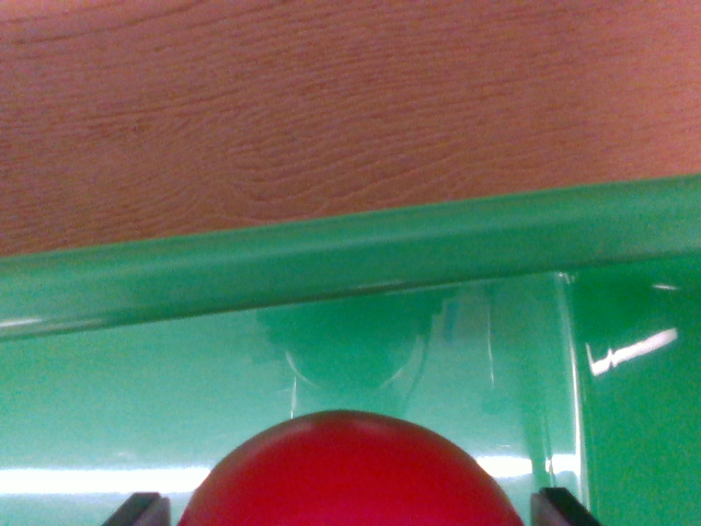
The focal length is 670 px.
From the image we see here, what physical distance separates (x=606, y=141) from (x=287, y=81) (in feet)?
0.364

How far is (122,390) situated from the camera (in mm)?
241

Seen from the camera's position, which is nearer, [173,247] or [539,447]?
[173,247]

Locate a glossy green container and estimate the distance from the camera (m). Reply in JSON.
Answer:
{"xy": [360, 248], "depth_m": 0.107}

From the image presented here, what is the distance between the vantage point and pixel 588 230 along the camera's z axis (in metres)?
0.109

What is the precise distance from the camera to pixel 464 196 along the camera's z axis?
23.4 centimetres

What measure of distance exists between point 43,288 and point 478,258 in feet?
0.228

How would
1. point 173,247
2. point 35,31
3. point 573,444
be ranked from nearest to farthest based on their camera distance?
point 173,247, point 35,31, point 573,444

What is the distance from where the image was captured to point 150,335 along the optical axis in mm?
237

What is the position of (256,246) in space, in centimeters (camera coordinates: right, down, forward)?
(-1.6, -0.4, 10.8)

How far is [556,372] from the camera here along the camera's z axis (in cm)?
24.0

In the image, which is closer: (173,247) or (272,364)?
(173,247)

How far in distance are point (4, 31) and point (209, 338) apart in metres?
0.122

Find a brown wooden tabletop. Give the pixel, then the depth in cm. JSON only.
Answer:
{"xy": [328, 100], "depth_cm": 22.7}

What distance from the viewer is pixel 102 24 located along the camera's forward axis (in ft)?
0.728

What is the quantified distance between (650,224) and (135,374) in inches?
7.35

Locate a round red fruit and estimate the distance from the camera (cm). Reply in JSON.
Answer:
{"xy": [352, 472], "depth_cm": 11.4}

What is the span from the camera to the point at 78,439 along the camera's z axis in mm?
244

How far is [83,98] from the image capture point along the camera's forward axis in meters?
0.226

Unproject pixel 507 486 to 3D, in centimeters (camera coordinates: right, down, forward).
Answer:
(5.6, 8.0, 24.9)
